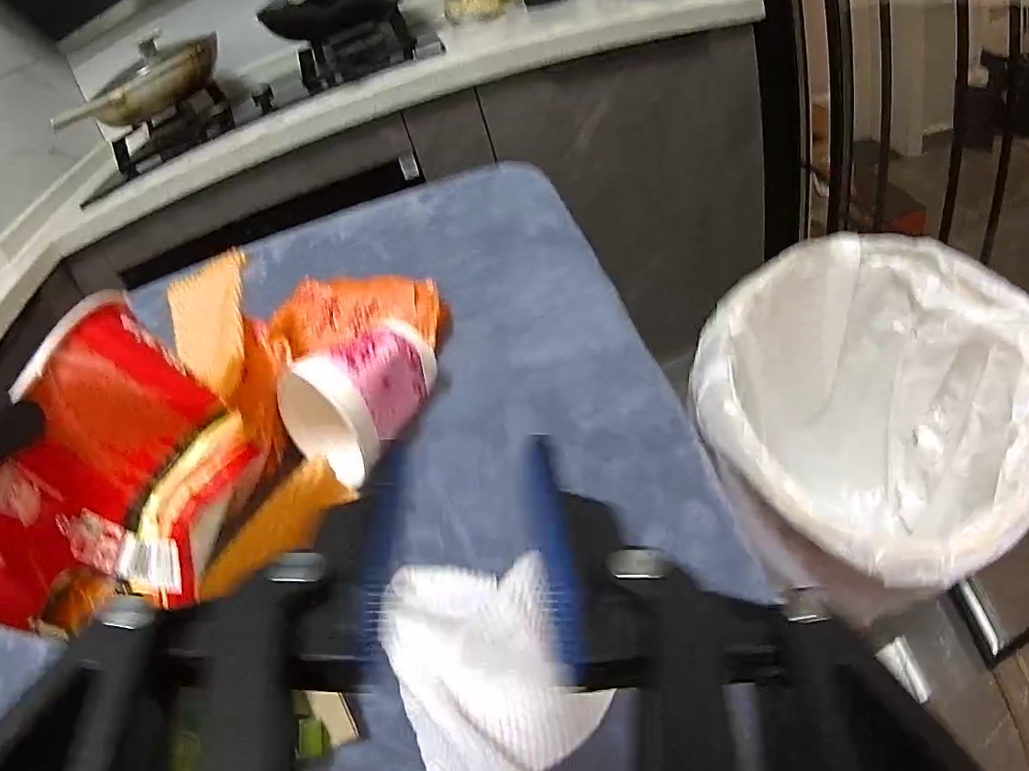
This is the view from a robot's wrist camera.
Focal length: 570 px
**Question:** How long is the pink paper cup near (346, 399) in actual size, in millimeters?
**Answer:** 99 millimeters.

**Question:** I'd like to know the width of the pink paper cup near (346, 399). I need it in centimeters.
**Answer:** 6.8 centimeters.

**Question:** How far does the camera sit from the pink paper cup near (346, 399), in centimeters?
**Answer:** 28.8 centimeters.

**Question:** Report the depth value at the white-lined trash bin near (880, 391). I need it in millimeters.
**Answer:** 383 millimeters.

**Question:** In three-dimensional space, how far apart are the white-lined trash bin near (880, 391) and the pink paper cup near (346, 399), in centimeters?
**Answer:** 42.3 centimeters.

